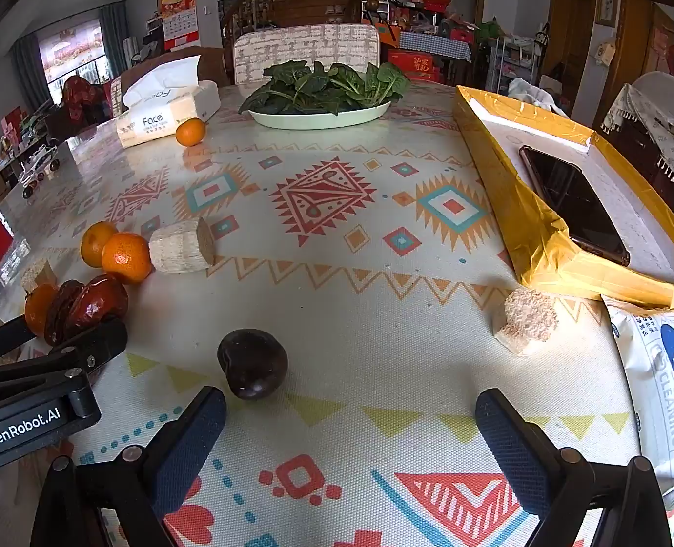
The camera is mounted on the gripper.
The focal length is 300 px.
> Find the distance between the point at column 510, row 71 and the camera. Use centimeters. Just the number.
251.2
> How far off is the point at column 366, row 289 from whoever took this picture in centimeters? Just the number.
14.8
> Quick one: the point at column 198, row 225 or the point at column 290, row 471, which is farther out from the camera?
point at column 198, row 225
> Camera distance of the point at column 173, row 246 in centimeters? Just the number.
14.3
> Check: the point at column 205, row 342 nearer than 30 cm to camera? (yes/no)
Yes
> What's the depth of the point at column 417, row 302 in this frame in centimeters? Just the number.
14.2
